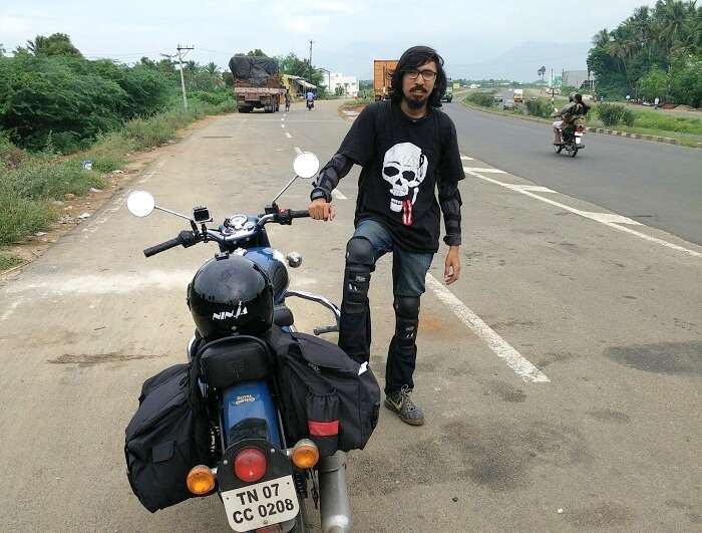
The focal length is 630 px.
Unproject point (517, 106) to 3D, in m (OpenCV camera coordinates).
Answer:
(14.12, -13.48, 53.66)

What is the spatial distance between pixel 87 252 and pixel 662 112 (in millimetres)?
42267

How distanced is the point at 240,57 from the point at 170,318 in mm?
37667

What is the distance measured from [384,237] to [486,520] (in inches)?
53.9

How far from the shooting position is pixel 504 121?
32.2 meters

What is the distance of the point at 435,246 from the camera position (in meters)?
3.24

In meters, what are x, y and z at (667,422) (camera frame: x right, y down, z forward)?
(1.68, 0.83, 3.38)

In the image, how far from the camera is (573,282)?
5.71m

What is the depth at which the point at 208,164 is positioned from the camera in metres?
13.8

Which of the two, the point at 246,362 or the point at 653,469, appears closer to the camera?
the point at 246,362

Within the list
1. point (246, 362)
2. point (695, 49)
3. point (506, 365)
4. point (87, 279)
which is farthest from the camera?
point (695, 49)

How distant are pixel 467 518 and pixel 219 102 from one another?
4877cm

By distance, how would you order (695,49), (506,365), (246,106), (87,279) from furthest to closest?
(695,49) → (246,106) → (87,279) → (506,365)

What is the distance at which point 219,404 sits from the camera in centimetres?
205

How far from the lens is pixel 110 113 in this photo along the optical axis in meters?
22.4

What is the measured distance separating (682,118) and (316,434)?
114 ft

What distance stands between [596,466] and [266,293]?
190cm

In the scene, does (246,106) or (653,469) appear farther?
(246,106)

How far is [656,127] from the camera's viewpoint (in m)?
28.5

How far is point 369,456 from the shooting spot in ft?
10.2

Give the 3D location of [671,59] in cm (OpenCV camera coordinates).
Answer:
(3227, -2081, 6391)

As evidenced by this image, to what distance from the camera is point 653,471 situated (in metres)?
2.95

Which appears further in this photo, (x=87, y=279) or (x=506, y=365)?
(x=87, y=279)
